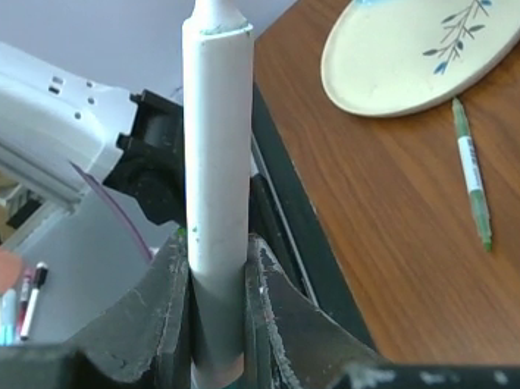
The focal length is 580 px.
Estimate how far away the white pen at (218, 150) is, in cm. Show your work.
Actual size ≈ 1.2 cm
Edges: (185, 150), (250, 150)
Size in the image = 250 - 185 = 65 px
Depth = focal length · actual size / size in the image = 580 · 1.2 / 65 = 10.7 cm
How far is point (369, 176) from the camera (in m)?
0.47
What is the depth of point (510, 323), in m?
0.33
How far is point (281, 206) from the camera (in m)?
0.53
